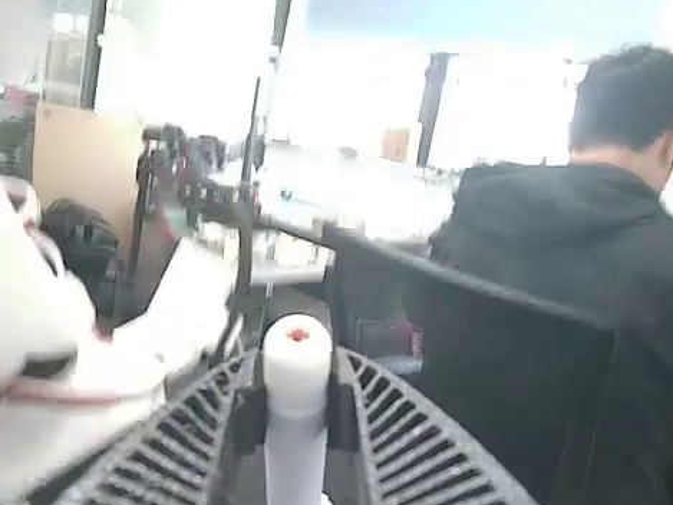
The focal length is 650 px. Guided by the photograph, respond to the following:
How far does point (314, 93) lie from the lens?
3.400 meters

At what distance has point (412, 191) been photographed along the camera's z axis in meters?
2.847

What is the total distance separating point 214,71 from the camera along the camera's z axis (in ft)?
11.584

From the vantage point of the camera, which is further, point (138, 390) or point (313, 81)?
point (313, 81)

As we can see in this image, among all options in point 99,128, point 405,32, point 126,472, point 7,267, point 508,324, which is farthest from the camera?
point 405,32

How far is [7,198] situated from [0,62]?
3.365 m

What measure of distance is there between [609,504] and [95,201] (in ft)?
6.909

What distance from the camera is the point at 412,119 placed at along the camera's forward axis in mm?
3009

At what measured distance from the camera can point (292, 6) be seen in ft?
11.644

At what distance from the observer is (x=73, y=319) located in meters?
0.160

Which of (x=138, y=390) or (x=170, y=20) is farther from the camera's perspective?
(x=170, y=20)

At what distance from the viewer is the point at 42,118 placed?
244.0 centimetres

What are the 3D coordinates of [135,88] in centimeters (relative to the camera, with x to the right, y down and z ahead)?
(-103.9, -85.0, 337.2)

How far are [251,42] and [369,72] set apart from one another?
80.2cm

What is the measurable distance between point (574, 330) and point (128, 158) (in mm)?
2014

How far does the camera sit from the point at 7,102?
10.077ft

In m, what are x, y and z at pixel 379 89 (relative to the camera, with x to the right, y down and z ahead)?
(0.208, -0.786, 3.136)

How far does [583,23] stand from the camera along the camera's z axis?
2.485 meters

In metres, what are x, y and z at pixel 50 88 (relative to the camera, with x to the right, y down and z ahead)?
(-1.387, -0.798, 3.173)

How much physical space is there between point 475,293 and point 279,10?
319.1 centimetres

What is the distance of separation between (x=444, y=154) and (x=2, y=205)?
286.5cm

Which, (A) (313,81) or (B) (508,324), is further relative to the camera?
(A) (313,81)

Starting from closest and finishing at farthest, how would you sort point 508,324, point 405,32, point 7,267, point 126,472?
point 126,472 → point 7,267 → point 508,324 → point 405,32
